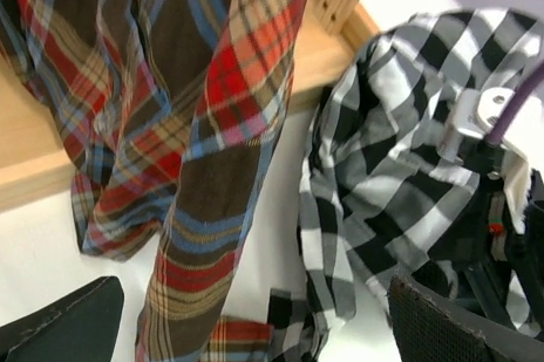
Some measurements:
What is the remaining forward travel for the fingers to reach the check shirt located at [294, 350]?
In the gripper's forward direction, the gap from the tips to the check shirt located at [294, 350] measures 0.094 m.
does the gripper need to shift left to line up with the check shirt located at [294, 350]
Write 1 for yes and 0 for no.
0
